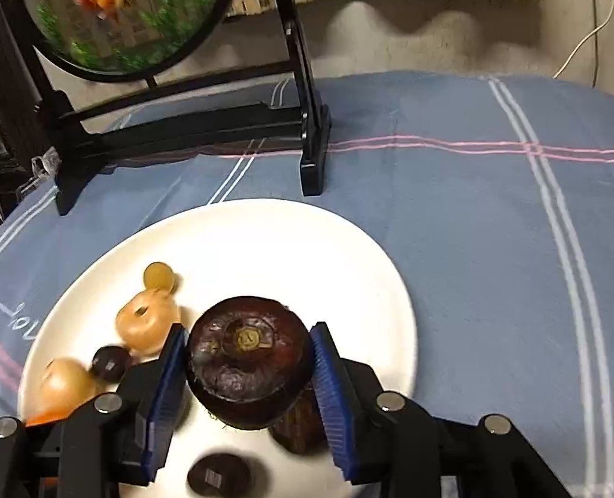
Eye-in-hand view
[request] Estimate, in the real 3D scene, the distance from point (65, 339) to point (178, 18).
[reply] 32.1 cm
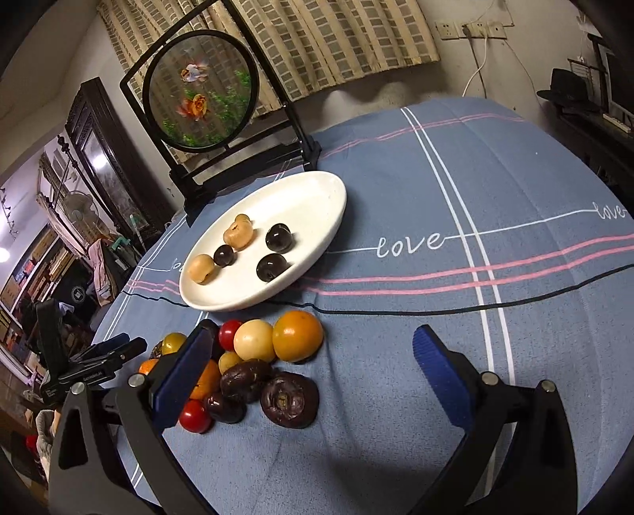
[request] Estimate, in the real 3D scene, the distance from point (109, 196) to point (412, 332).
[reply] 212.0 cm
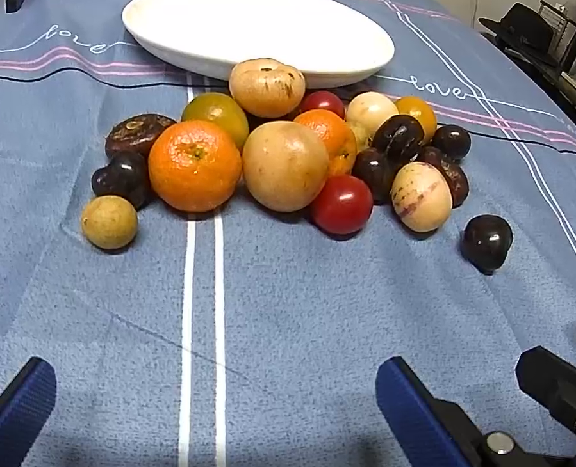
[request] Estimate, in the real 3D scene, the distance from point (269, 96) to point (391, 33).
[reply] 34.2 cm
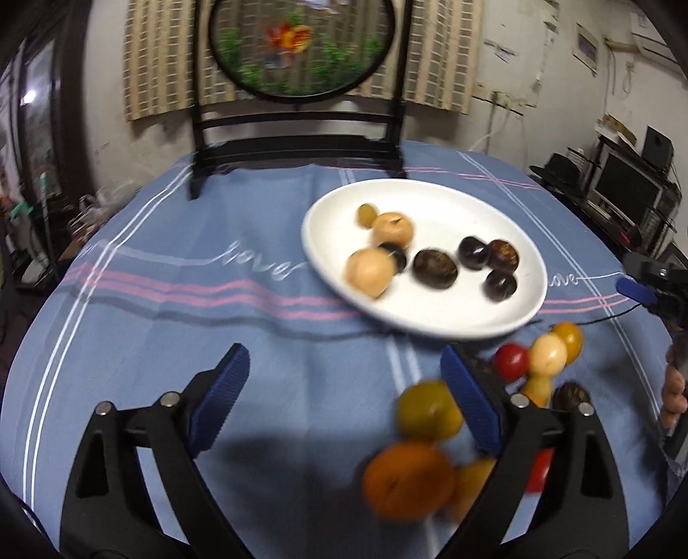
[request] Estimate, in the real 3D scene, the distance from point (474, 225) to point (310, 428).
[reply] 30.0 cm
